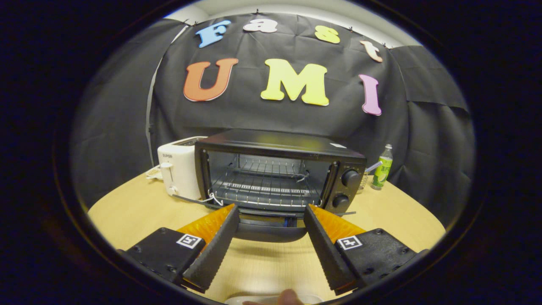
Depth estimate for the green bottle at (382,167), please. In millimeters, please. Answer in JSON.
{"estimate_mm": 399}

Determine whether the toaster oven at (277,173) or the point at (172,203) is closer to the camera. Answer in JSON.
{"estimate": "point at (172,203)"}

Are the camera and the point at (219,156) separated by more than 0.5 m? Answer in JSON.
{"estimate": false}

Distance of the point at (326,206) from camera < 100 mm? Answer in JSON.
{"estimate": false}

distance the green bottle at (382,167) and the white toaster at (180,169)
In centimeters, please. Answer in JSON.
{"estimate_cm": 64.4}

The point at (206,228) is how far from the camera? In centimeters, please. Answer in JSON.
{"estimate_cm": 8.7}

